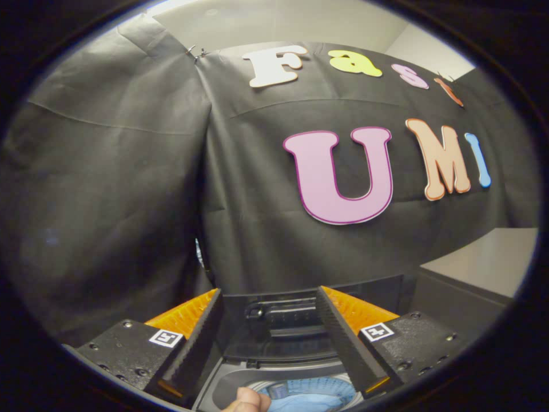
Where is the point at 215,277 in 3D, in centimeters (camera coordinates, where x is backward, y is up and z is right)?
(-45.2, -22.0, -15.7)

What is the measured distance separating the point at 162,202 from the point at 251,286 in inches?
13.33

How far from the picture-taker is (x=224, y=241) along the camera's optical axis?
0.456 metres

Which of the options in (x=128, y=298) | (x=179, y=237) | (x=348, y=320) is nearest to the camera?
(x=348, y=320)

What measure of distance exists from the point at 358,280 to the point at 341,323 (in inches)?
19.00

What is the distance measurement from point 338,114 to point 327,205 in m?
0.317

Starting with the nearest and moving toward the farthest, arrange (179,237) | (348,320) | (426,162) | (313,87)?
(348,320), (179,237), (426,162), (313,87)

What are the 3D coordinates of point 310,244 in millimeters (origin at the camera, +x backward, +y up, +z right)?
(-500, -121, 99)

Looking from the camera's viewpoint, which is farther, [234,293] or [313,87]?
[313,87]

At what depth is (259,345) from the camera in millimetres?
239

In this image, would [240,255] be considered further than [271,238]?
No

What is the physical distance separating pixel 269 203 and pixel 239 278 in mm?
246

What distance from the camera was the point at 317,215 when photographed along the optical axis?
0.498 m

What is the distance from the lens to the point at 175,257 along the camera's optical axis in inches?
13.31

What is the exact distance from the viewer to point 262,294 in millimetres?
247

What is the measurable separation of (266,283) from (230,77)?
2.737 ft

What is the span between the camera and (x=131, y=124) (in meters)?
0.260

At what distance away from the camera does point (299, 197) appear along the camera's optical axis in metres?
0.509

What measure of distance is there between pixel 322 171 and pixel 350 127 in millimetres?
180

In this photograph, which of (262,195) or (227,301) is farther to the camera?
(262,195)

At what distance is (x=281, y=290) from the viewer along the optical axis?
50.5cm

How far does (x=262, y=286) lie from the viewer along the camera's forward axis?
0.496 metres

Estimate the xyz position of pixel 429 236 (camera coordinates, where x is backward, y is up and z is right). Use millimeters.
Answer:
(-436, -104, 492)
